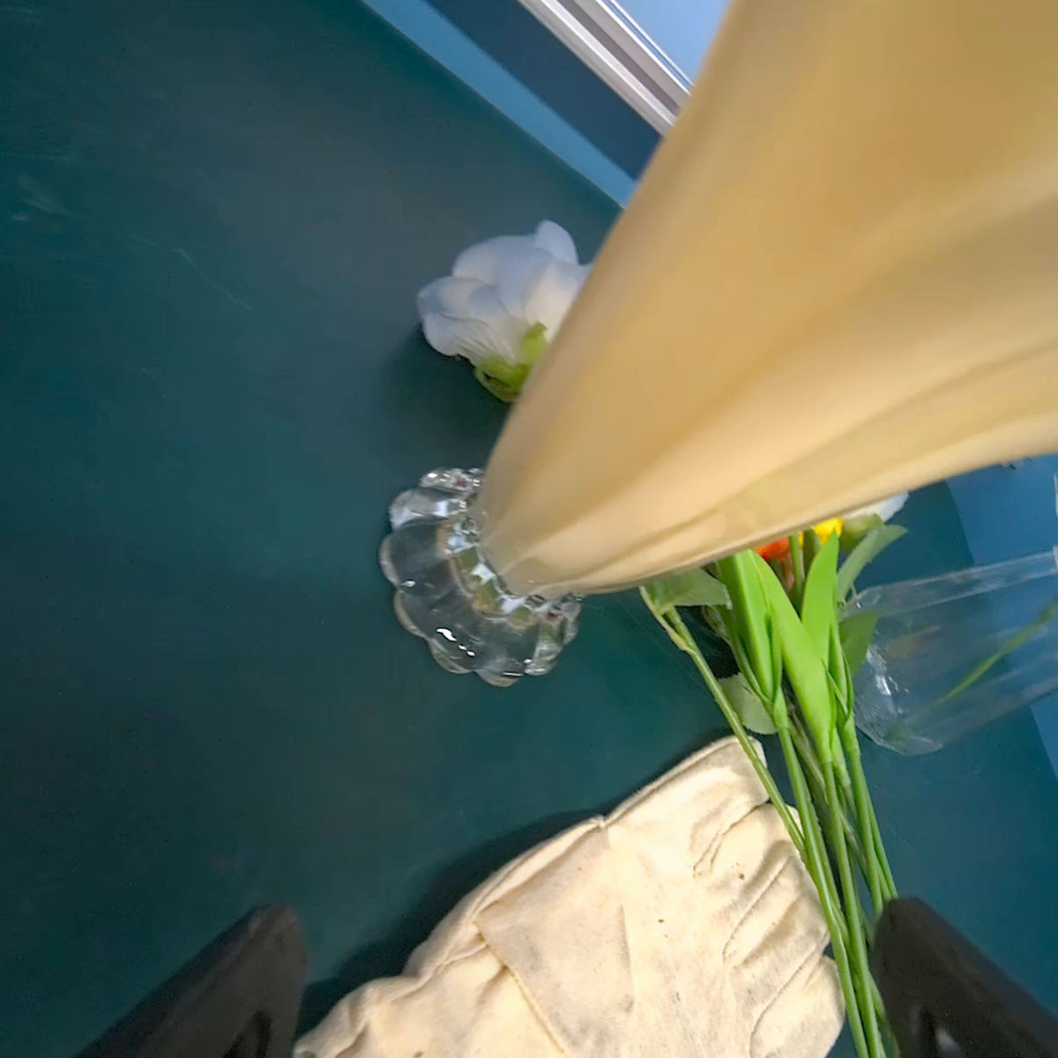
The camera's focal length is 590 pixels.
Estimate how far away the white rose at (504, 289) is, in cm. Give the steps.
True size: about 7.1 cm
Edges: (457, 356), (553, 222)
Size in pixels = sqrt((553 - 457)^2 + (356 - 222)^2) = 165 px
Depth = focal length * true size / size in pixels = 590 * 7.1 / 165 = 25.4 cm
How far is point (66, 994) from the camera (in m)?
0.131
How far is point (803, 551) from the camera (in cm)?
31.7
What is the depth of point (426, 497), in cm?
22.2
